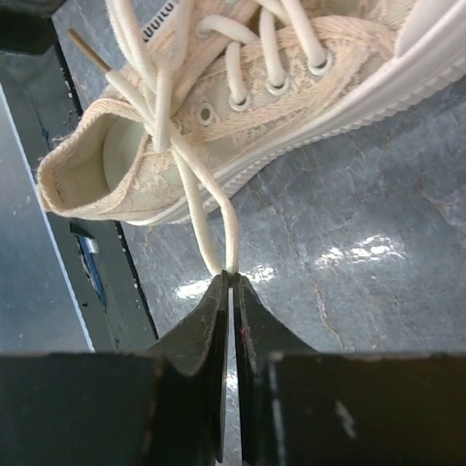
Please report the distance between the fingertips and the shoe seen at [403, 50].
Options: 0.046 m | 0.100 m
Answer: 0.100 m
